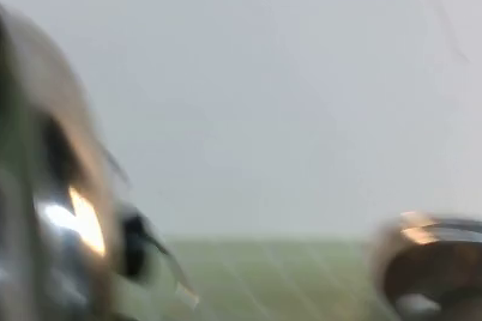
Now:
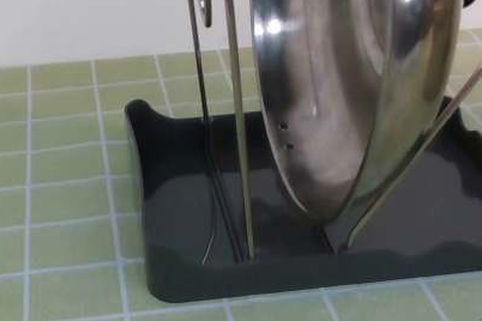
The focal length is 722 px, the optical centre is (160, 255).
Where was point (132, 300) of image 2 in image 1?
out of view
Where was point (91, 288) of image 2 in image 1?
out of view
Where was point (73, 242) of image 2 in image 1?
out of view
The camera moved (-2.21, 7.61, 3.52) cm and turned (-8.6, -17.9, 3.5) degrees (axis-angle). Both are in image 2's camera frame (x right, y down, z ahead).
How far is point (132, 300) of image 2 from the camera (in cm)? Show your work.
In image 1: out of view, so can't triangulate
Depth by eye: about 38.0 cm
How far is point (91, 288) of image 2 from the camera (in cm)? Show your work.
In image 1: out of view, so can't triangulate
Depth by eye: about 39.0 cm
